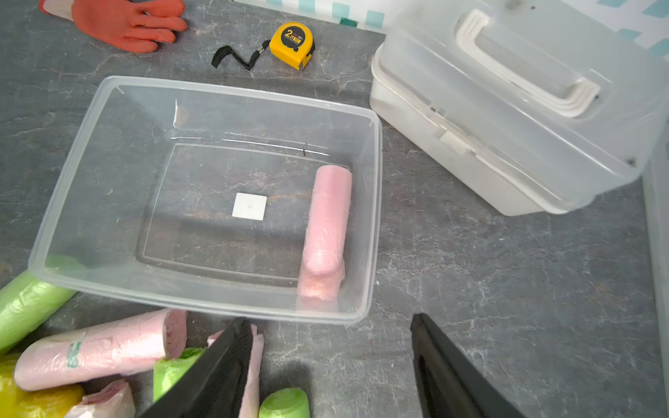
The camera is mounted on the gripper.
Q1. Which way and how far, on each of its three axes, should the hand travel to reach the storage box at column 175, row 145? Reply in plain English.
A1. About 220 millimetres to the left, 8 millimetres up and 264 millimetres forward.

Q2. Tool tip moves 300 millimetres along its heading. Still short of the handle at column 570, row 106 afterwards? Answer yes or no.
A2. No

Q3. How much approach distance remains between the fingertips and the pink roll at column 122, row 347? Tell me briefly.
A3. Roughly 80 millimetres ahead of the tips.

Q4. What translation, sideways and vertical only, points the jaws at the pink roll at column 122, row 347? Reply in plain English.
A4. 202 millimetres to the left and 130 millimetres down to line up with the pink roll at column 122, row 347.

Q5. in the cam frame, jaws up or down toward the handle at column 570, row 106
Tell me briefly.
A5. Nudge it up.

Q6. is the handle at column 570, row 106 on the gripper's right side
Answer yes or no.
A6. Yes

